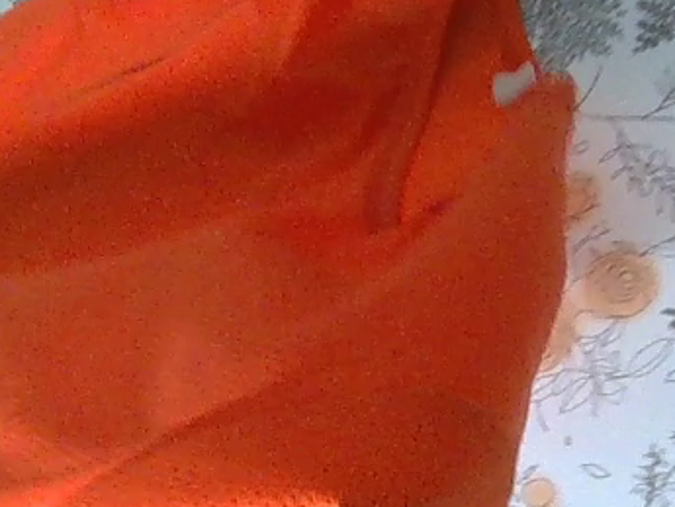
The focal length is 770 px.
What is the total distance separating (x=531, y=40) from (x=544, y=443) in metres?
0.17

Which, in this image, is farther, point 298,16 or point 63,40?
point 63,40

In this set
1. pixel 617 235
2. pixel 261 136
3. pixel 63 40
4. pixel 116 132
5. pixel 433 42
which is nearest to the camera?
pixel 617 235

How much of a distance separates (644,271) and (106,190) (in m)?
0.26

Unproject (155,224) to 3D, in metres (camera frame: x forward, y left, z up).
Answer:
(0.366, 0.085, 0.014)

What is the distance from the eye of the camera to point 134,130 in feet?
1.28

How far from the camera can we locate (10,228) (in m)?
0.42

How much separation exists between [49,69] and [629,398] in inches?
13.70

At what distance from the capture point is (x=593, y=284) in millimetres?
297

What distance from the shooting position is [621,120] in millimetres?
300

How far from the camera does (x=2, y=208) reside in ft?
1.42

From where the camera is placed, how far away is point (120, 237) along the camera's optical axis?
0.38m

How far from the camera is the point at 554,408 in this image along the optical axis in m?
0.30

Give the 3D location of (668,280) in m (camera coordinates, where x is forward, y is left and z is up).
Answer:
(0.285, -0.126, -0.010)

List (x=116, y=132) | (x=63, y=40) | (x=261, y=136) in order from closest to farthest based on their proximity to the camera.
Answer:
(x=261, y=136) → (x=116, y=132) → (x=63, y=40)

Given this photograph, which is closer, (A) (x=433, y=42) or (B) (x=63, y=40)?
(A) (x=433, y=42)

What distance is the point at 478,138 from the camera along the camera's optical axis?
1.021ft

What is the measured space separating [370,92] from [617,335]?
0.477 feet

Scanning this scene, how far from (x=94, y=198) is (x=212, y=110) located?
0.08 metres

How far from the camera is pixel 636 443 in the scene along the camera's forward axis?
0.927 feet

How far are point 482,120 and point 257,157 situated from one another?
0.10m

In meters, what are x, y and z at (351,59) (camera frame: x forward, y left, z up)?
(0.340, -0.006, 0.086)
